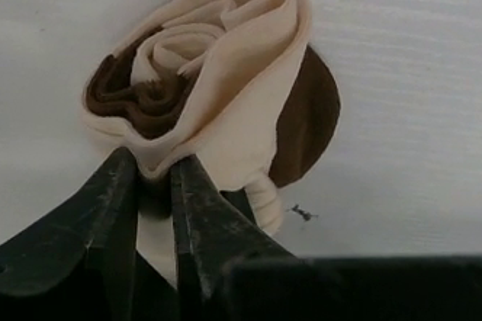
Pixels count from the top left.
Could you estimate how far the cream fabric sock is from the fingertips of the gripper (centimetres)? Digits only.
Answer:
3.9
